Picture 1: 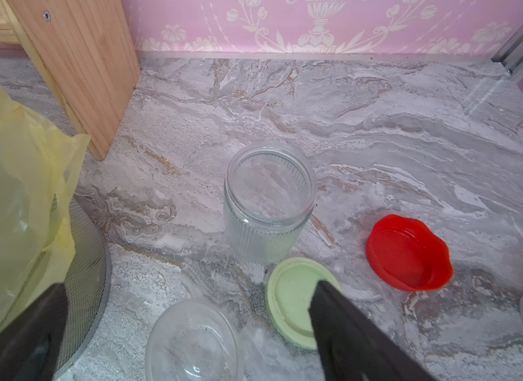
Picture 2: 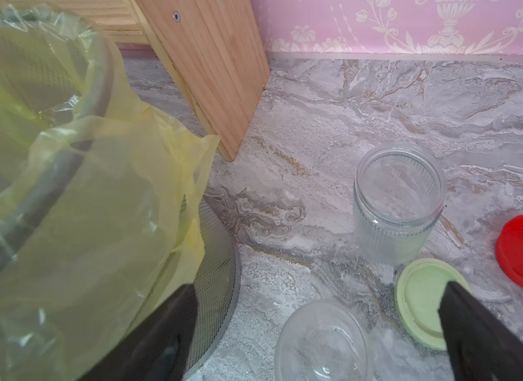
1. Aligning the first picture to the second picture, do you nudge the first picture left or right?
right
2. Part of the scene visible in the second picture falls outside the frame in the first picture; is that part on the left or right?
left
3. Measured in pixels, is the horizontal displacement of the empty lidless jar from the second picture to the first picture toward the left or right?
left
